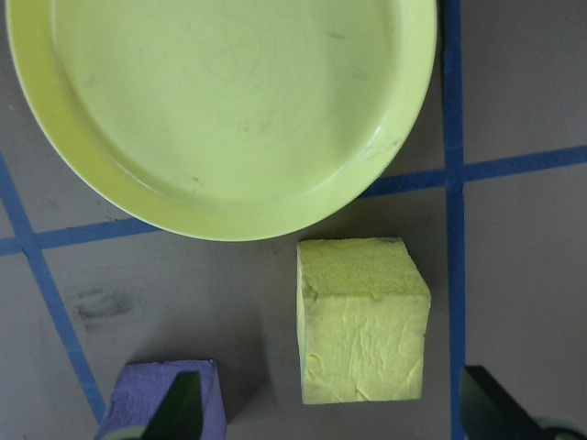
Along the viewing direction, how far away is the purple block located at [142, 390]?
approx. 9.7 in
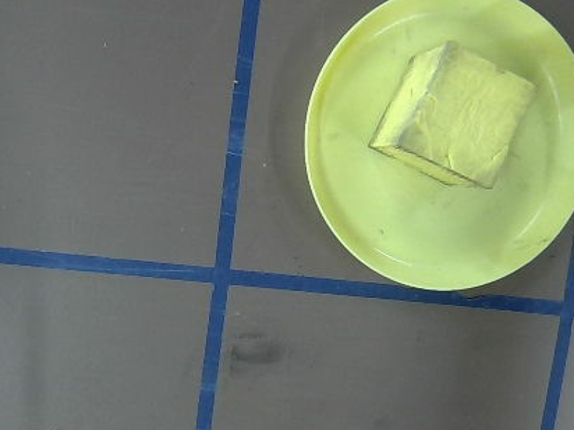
Along the viewing direction, how far away is the yellow plate located at [372, 205]?
approx. 16.1 in
